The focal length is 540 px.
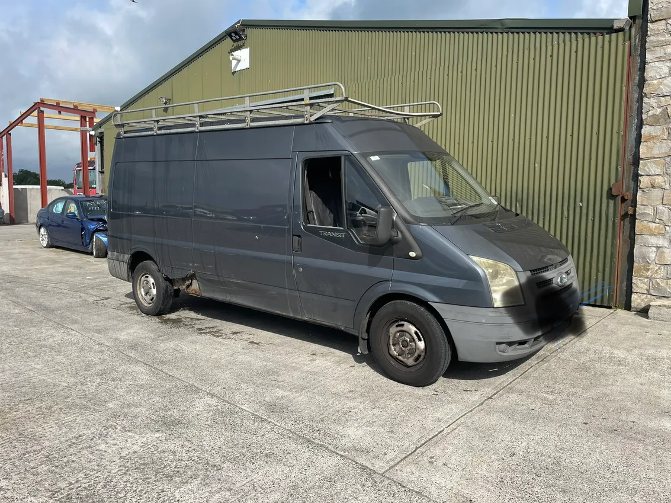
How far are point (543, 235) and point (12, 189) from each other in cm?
2708

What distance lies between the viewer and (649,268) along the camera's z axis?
7156 mm

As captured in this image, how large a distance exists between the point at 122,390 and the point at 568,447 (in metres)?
3.57

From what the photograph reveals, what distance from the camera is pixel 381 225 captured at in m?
4.65

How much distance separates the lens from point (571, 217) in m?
7.80

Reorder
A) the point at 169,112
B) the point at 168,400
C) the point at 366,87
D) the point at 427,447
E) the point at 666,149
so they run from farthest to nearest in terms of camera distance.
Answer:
the point at 169,112, the point at 366,87, the point at 666,149, the point at 168,400, the point at 427,447

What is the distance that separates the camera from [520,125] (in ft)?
27.0

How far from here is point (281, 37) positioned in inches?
470

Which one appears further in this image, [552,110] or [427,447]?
[552,110]

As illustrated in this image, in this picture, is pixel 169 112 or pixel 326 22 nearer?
pixel 326 22

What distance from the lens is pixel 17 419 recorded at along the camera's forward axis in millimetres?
4104

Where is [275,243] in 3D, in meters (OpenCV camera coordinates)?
(-0.63, -0.09, 5.67)

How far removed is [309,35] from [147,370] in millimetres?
8419

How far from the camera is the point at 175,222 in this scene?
22.1 feet

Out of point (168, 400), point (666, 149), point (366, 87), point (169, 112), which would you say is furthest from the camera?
point (169, 112)

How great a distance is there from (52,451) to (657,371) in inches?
207

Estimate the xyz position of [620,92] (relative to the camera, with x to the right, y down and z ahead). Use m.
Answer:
(3.84, -2.14, 7.31)

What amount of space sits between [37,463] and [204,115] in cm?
426

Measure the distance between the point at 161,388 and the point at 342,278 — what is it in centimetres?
190

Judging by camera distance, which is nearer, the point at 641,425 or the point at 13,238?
the point at 641,425

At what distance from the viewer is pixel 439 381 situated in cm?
493

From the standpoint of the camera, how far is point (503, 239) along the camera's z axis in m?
4.79

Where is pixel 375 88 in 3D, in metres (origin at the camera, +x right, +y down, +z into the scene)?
(0.75, -3.06, 10.16)
